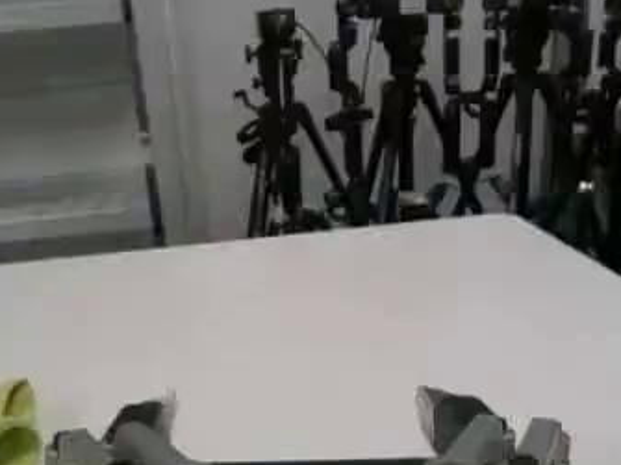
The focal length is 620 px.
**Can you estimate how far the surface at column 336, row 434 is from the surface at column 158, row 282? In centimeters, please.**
30.8 centimetres.

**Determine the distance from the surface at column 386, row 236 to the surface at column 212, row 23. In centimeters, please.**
110.5 centimetres.

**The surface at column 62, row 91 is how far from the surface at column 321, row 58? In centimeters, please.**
65.7 centimetres.

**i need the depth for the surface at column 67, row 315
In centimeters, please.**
53.2 centimetres.

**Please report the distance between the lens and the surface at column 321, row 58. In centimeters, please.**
164.8 centimetres.

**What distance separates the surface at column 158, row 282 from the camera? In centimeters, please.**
59.9 centimetres.

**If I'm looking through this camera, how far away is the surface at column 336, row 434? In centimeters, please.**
34.8 centimetres.

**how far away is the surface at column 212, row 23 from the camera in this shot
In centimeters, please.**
159.4 centimetres.

